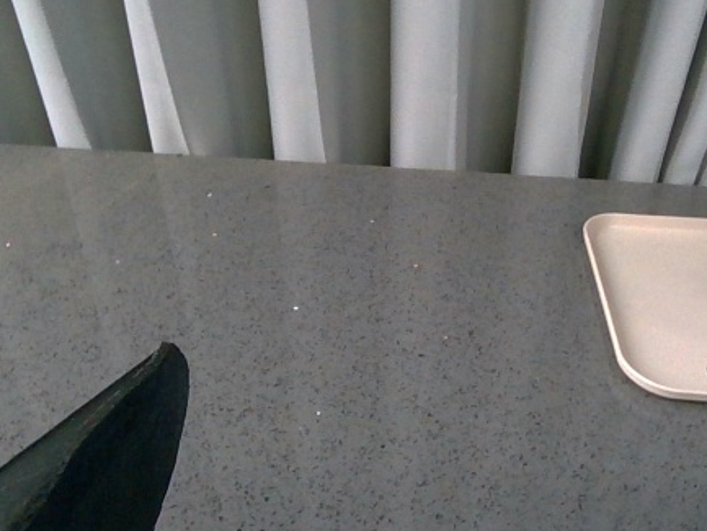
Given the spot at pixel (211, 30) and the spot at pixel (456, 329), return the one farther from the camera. The spot at pixel (211, 30)
